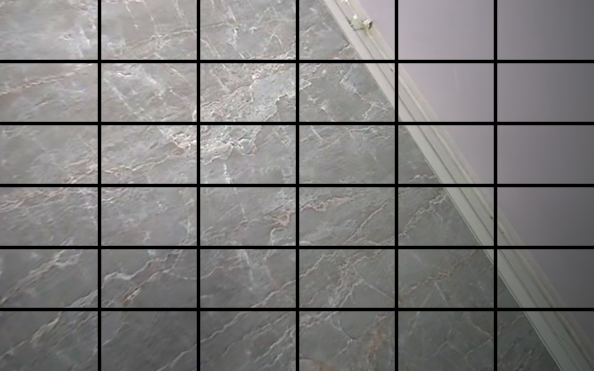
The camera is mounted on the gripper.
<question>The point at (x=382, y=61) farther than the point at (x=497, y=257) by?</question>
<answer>The additional distance from the camera to the point at (x=382, y=61), beyond the point at (x=497, y=257), is 1.8 inches.</answer>
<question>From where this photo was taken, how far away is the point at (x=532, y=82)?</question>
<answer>The point at (x=532, y=82) is at a depth of 11.6 inches.</answer>
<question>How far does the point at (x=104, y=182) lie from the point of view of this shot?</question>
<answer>The camera is separated from the point at (x=104, y=182) by 8.3 inches.</answer>
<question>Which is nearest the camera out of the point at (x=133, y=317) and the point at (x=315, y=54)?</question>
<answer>Comparing how far the point at (x=133, y=317) and the point at (x=315, y=54) are from the camera, the nearer is the point at (x=133, y=317).</answer>
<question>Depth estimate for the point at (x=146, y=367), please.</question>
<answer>The distance from the camera to the point at (x=146, y=367) is 7.1 inches.</answer>
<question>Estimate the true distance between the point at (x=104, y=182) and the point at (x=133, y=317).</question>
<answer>The direct distance between the point at (x=104, y=182) and the point at (x=133, y=317) works out to 2.6 inches.</answer>
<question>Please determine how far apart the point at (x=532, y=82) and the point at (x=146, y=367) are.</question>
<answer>The actual distance between the point at (x=532, y=82) and the point at (x=146, y=367) is close to 10.5 inches.</answer>
